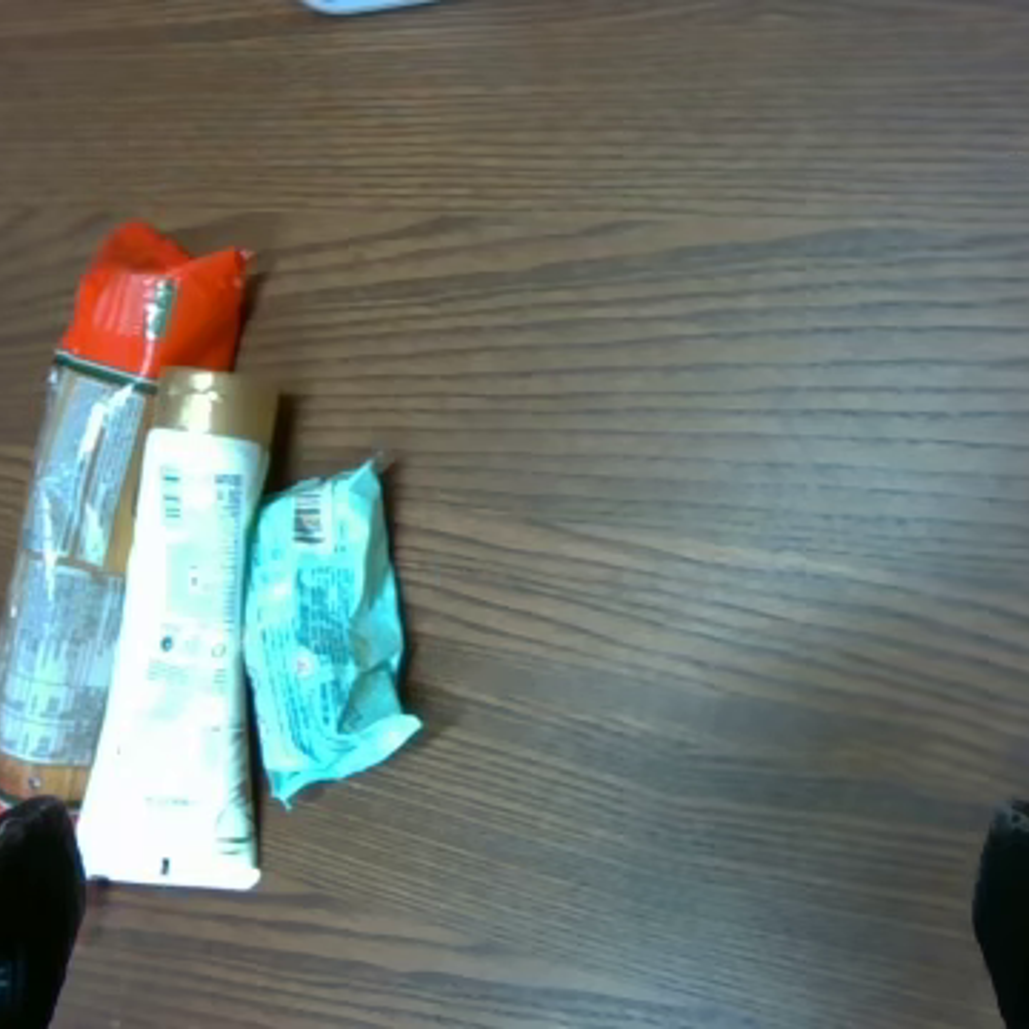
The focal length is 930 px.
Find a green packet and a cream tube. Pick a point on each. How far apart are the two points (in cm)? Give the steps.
Green packet: at (324, 627), depth ~ 35.2 cm
Cream tube: at (167, 813), depth ~ 37.3 cm
Offset in the image plane ~ 10.4 cm
Depth offset = 37.3 - 35.2 = 2.1 cm
Distance = sqrt(offset in the image plane**2 + depth offset**2) = sqrt(10.4**2 + 2.1**2) = 10.6 cm
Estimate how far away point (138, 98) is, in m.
0.45
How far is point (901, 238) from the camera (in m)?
0.33
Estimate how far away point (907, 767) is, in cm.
31.6
